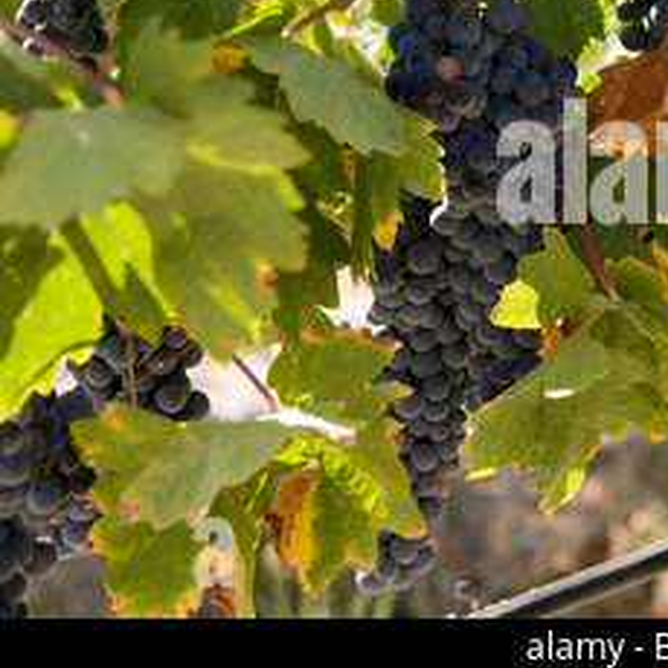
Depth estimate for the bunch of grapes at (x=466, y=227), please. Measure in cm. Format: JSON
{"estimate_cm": 86.4}
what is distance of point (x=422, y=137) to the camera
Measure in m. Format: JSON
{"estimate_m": 0.804}
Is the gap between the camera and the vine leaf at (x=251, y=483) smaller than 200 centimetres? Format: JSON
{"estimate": true}
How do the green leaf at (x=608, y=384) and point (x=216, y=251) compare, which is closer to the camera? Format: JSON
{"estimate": "point (x=216, y=251)"}
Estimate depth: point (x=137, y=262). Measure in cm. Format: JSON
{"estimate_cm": 72.5}
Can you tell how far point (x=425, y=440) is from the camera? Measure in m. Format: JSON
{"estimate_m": 0.915}
